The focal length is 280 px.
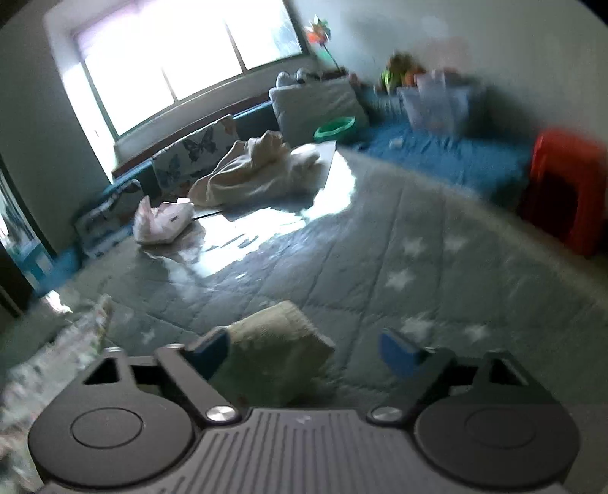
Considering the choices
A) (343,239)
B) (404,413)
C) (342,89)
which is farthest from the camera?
(342,89)

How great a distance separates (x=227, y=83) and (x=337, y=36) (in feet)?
3.475

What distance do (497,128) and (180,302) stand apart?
61.30 inches

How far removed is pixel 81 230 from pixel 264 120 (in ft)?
4.871

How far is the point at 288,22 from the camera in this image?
2.067 meters

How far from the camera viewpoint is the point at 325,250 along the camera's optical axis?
0.267 metres

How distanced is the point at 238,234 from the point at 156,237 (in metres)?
0.166

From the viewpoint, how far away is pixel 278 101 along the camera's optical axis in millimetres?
1643

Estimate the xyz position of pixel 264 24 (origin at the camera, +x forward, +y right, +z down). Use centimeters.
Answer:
(200.8, -38.8, -233.3)

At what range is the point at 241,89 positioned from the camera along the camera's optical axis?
2.163m

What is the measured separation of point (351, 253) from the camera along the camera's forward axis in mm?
250

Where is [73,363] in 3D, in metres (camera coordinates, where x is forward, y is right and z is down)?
(0.258, -0.299, 0.131)

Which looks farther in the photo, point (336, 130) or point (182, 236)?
point (336, 130)

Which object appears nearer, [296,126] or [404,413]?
[404,413]

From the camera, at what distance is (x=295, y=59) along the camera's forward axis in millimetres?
2202

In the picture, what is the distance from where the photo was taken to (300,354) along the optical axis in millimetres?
148

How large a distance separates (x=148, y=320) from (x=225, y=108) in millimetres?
2189

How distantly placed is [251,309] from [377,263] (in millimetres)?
113

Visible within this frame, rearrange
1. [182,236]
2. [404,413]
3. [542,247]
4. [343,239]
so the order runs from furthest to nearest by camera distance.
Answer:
1. [182,236]
2. [343,239]
3. [542,247]
4. [404,413]

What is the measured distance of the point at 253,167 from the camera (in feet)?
1.459

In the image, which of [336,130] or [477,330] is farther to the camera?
[336,130]

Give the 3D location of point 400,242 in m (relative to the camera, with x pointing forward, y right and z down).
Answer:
(0.239, 0.085, -0.018)

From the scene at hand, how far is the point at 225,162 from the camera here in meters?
0.516
